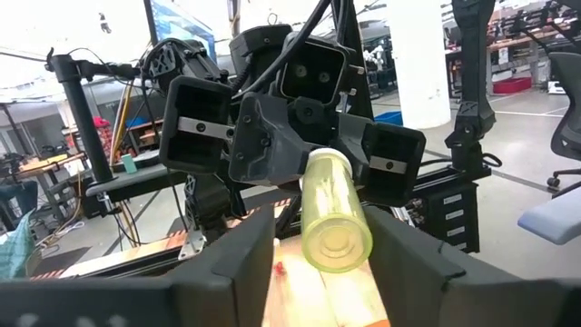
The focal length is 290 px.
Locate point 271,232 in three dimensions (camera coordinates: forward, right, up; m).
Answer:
(0.097, -0.007, -0.022)

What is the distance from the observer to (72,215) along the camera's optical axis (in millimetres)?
3722

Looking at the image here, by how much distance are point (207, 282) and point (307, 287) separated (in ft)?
1.446

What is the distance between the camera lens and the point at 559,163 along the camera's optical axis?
2.415 metres

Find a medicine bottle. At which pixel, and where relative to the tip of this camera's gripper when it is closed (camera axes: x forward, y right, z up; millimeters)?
(335, 218), offset (-20, 3, 3)

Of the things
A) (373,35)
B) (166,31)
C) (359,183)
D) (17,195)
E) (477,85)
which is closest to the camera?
(359,183)

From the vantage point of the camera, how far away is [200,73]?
397mm

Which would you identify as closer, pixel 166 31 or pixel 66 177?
pixel 166 31

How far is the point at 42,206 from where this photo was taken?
3604mm

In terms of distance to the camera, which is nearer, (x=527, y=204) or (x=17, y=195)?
(x=527, y=204)

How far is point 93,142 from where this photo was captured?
34.50 inches

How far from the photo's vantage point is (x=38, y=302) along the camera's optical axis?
36mm

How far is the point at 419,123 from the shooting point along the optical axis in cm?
392.1

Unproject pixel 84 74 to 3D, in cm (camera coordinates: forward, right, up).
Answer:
(86.6, -62.0, 27.4)

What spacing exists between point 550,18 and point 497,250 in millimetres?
4454

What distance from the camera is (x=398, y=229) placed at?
8.3 cm

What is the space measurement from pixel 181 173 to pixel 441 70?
3875 mm

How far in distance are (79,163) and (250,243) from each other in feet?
16.123
